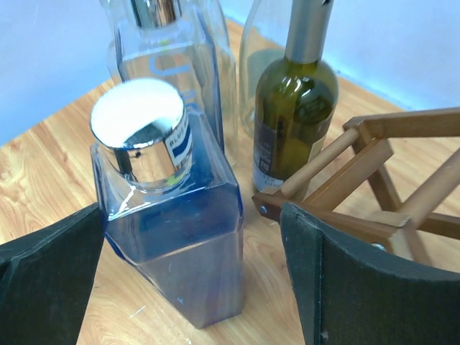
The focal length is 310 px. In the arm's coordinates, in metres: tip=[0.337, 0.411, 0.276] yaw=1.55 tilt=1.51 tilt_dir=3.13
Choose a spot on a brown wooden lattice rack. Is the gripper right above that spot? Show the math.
Brown wooden lattice rack: at (456, 169)
Going straight down, the gripper lands at: (192, 211)
Gap right in the image ~ 0.142 m
Gap up in the image ~ 0.027 m
Image right, in the arm's axes = (cos(yaw), sin(yaw)) = (cos(1.55), sin(1.55)) = (0.021, 1.000)
Image up, in the arm's axes = (-sin(yaw), cos(yaw)) = (-1.000, 0.021)
Move = gap right * image right + gap up * image up = 0.142 * (0.021, 1.000) + 0.027 * (-1.000, 0.021) = (-0.024, 0.143) m
Target = tip + move = (0.337, 0.411) + (-0.024, 0.143) = (0.313, 0.554) m
Length of the move = sqrt((-0.024)**2 + 0.143**2) = 0.145 m
Lined up (within 0.02 m)? 0.145 >= 0.02, so no
